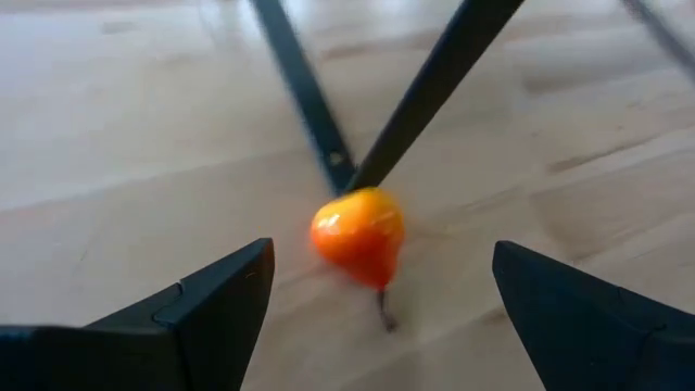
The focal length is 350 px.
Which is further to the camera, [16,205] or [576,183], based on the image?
[576,183]

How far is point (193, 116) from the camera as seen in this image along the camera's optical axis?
141 millimetres

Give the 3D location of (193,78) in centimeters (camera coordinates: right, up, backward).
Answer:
(-6.6, 5.1, -14.8)

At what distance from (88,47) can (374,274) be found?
146mm

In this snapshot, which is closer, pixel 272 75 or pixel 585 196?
pixel 272 75

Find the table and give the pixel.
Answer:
(131, 163)

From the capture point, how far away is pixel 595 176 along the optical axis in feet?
0.62

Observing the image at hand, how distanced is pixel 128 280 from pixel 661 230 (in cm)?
24.8

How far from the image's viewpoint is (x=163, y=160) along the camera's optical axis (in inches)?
5.13

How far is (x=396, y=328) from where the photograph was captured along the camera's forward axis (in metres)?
0.13

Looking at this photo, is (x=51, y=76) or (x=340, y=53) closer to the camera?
(x=51, y=76)

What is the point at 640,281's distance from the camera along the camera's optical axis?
166mm

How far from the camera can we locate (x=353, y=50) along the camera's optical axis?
18.0 cm

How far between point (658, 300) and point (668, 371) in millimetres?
149

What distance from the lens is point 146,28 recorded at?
0.15 m

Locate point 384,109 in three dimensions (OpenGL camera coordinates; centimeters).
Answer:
(1.7, 4.3, -16.9)

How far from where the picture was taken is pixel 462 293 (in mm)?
139

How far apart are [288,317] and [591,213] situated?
0.16m
